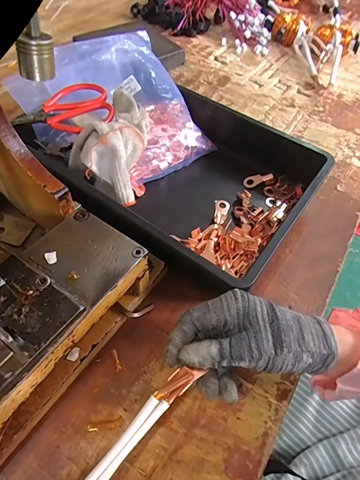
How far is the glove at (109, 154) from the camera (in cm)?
40.8
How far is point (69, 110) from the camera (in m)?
0.416
